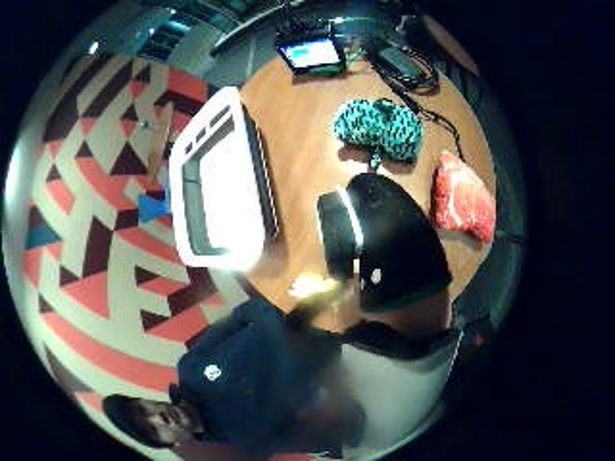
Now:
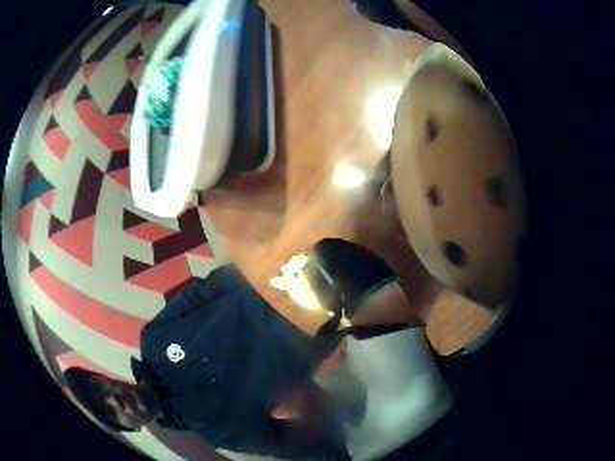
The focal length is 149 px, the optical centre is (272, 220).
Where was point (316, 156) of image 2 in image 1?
[297, 225]
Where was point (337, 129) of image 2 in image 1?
[305, 212]
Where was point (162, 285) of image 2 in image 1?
[180, 334]
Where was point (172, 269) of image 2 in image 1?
[188, 320]
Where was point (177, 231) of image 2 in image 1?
[189, 284]
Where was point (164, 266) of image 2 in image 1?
[180, 317]
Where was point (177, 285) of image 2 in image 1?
[196, 333]
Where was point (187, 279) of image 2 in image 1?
[204, 327]
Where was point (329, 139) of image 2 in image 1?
[302, 217]
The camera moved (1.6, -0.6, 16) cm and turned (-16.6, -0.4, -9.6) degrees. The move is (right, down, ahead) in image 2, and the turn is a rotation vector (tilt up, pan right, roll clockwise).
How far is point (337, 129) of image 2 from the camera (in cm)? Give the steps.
Match in image 1: (305, 212)
Lens distortion: too large to triangulate
Depth by eye ~ 11.5 cm
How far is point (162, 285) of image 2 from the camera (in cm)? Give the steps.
Match in image 1: (180, 334)
Lens distortion: too large to triangulate
Depth by eye ~ 95.9 cm
